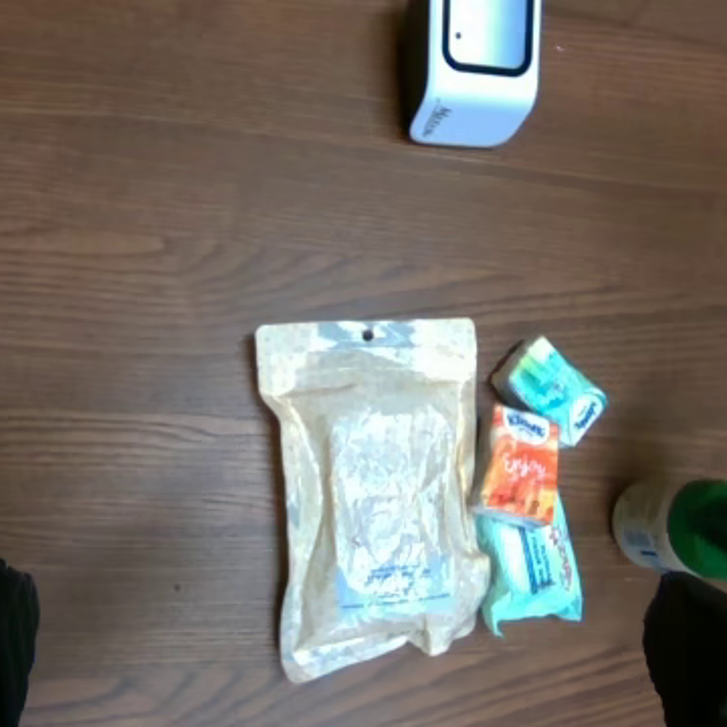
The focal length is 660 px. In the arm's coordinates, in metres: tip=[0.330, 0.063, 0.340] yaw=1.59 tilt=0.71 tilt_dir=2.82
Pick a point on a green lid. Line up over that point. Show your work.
Green lid: at (705, 558)
Where the gripper would land: (184, 521)
Error right in the image ≈ 0.330 m
Error up in the image ≈ -0.021 m
Image right, in the arm's axes = (cos(yaw), sin(yaw)) = (cos(1.59), sin(1.59)) = (-0.019, 1.000)
Image up, in the arm's axes = (-sin(yaw), cos(yaw)) = (-1.000, -0.019)
Move = error right × image right + error up × image up = 0.330 × (-0.019, 1.000) + (-0.021) × (-1.000, -0.019) = (0.015, 0.330) m
Goal = tip + move = (0.330, 0.063) + (0.015, 0.330) = (0.345, 0.393) m
Distance to move = √(0.015² + 0.330²) = 0.330 m
Lined up before the move (within 0.02 m)? 0.330 ≥ 0.02, so no
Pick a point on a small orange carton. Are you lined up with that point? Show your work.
Small orange carton: at (517, 495)
Where the gripper would land: (184, 521)
Error right in the image ≈ 0.213 m
Error up in the image ≈ 0.018 m
Image right, in the arm's axes = (cos(yaw), sin(yaw)) = (cos(1.59), sin(1.59)) = (-0.019, 1.000)
Image up, in the arm's axes = (-sin(yaw), cos(yaw)) = (-1.000, -0.019)
Move = error right × image right + error up × image up = 0.213 × (-0.019, 1.000) + 0.018 × (-1.000, -0.019) = (-0.022, 0.213) m
Goal = tip + move = (0.330, 0.063) + (-0.022, 0.213) = (0.308, 0.276) m
Distance to move = √((-0.022)² + 0.213²) = 0.214 m
Lined up (within 0.02 m)? 0.214 ≥ 0.02, so no
